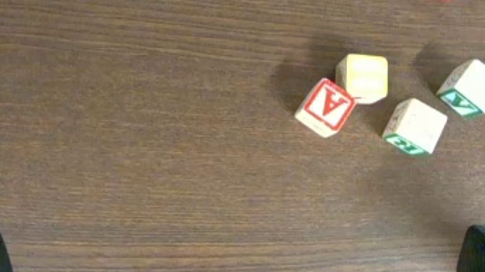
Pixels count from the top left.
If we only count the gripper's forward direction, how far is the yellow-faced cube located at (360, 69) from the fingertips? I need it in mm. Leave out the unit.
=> 239
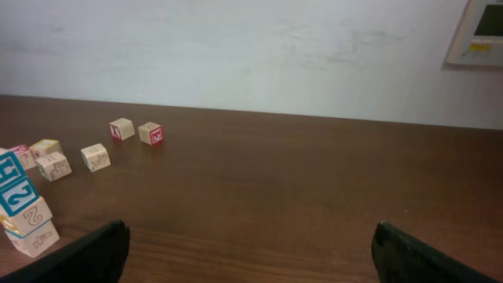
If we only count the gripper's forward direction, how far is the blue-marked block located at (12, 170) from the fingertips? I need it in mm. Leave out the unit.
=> 128
